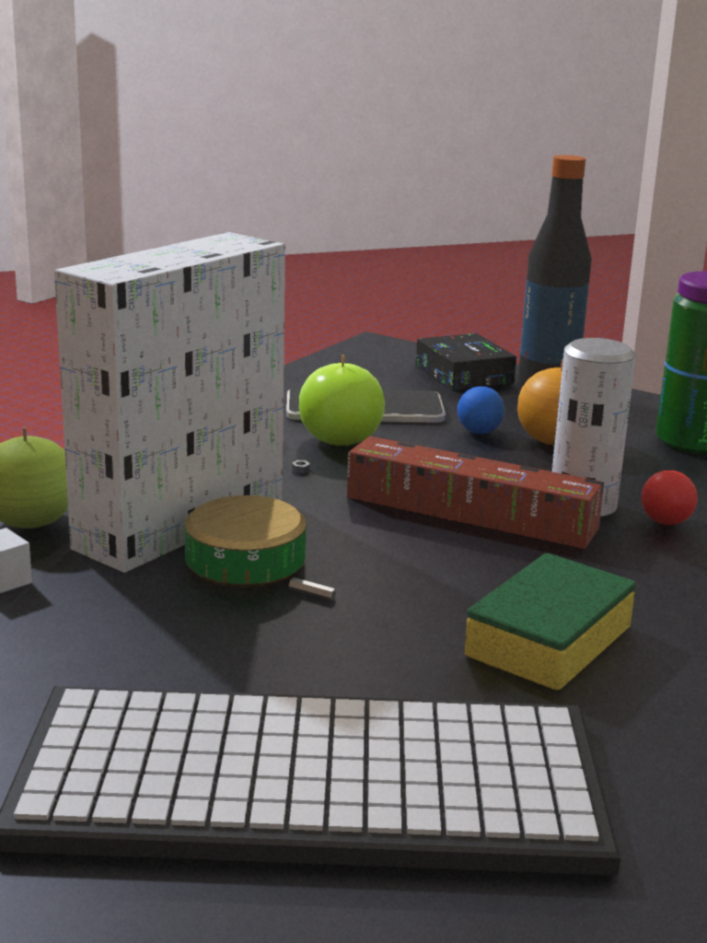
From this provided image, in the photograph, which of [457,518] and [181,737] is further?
[457,518]

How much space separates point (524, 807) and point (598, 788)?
4.6 cm

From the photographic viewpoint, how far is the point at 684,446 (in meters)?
1.126

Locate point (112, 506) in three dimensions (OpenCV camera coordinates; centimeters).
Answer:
(-16.5, 2.4, 87.0)

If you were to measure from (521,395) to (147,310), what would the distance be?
40.9 centimetres

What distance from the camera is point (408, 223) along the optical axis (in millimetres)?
4986

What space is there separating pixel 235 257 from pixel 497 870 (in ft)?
1.529

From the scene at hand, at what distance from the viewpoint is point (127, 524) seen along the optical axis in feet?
2.866

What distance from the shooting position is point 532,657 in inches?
30.05

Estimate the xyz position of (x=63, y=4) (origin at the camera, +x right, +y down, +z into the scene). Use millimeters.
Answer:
(-886, -1430, 3898)

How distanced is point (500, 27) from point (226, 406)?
428.4cm

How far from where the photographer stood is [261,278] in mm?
918

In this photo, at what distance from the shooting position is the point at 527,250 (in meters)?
5.047

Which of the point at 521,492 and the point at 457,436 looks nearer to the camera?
the point at 521,492

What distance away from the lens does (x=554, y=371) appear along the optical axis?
112.1cm

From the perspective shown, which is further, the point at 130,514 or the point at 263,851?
the point at 130,514

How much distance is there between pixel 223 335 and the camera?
2.956ft
